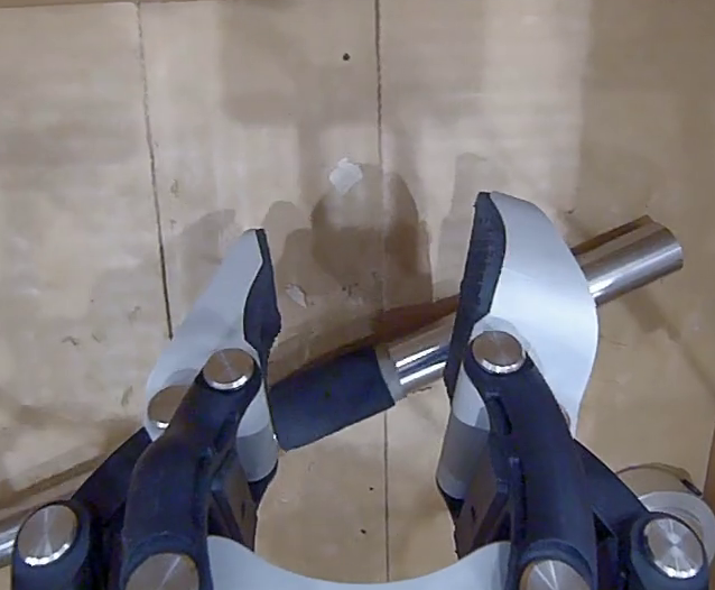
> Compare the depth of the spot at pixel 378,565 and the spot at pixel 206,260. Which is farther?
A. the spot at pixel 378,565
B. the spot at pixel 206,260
A. the spot at pixel 378,565
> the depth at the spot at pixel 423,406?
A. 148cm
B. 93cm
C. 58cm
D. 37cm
C. 58cm
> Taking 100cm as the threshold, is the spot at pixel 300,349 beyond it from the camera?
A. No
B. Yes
A. No
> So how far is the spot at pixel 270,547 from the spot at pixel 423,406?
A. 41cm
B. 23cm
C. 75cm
B. 23cm
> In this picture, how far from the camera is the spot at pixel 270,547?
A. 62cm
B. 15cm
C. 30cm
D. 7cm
A. 62cm
